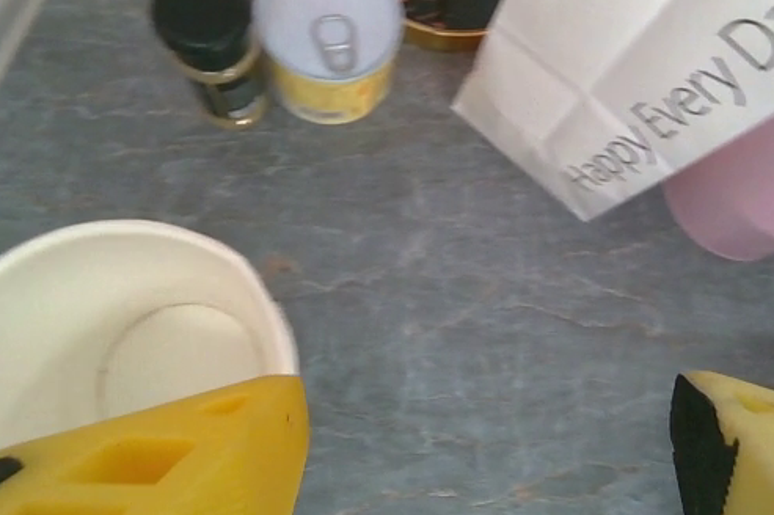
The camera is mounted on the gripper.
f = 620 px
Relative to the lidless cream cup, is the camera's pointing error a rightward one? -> yes
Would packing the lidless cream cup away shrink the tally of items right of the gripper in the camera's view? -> no
